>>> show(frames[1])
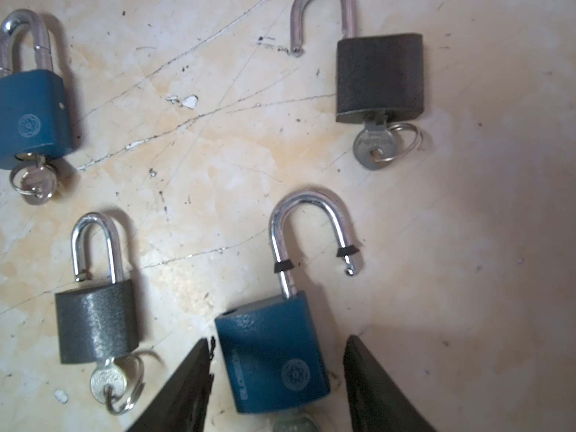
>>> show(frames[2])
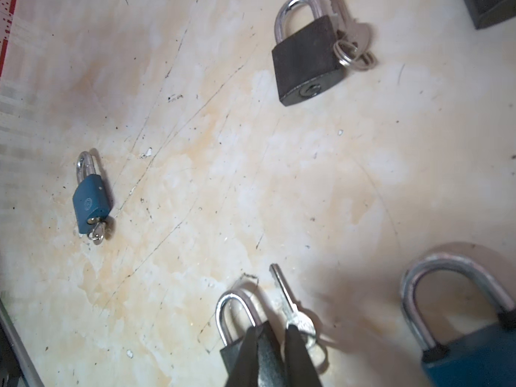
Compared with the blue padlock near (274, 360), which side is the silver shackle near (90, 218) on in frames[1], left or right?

left

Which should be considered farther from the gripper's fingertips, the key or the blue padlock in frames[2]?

blue padlock

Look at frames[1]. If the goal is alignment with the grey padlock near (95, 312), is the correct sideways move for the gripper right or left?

left

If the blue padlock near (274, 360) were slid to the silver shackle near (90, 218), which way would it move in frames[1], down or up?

up

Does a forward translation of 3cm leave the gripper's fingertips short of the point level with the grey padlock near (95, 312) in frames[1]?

no

